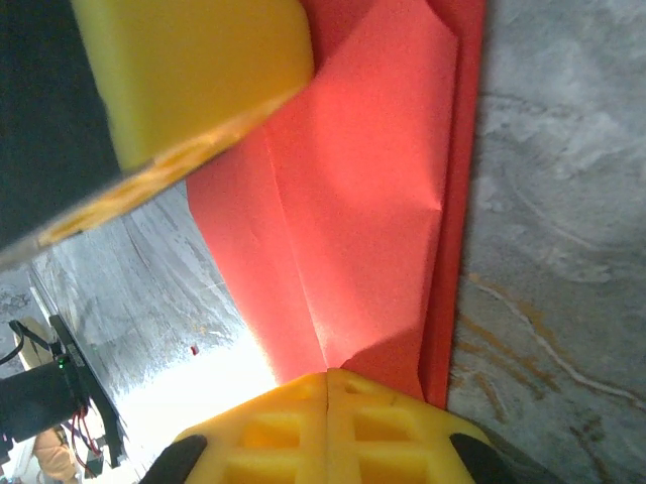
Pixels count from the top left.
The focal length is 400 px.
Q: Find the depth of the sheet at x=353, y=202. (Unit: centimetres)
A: 7.4 cm.
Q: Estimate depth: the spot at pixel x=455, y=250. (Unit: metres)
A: 0.063 m.
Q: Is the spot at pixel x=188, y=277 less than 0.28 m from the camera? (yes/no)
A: Yes.
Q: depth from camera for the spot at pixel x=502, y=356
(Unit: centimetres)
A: 6.2 cm.
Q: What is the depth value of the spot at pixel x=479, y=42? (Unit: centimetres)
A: 5.3 cm.
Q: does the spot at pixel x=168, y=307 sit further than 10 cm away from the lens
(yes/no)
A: Yes.
